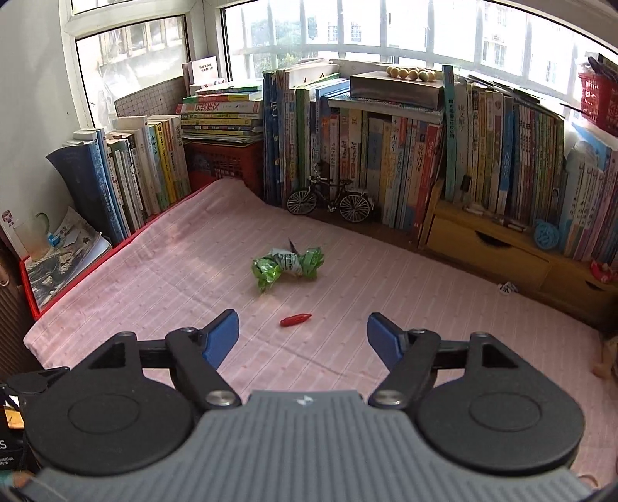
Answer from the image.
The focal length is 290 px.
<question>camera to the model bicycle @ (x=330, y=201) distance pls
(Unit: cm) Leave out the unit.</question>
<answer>59.8</answer>
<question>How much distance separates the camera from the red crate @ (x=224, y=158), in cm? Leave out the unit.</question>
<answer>64.0</answer>
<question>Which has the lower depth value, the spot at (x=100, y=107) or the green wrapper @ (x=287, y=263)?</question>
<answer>green wrapper @ (x=287, y=263)</answer>
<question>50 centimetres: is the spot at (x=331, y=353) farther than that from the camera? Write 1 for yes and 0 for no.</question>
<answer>0</answer>
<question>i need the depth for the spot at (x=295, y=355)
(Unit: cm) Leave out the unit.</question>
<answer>36.6</answer>
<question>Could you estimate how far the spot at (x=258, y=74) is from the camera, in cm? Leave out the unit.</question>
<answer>82.6</answer>
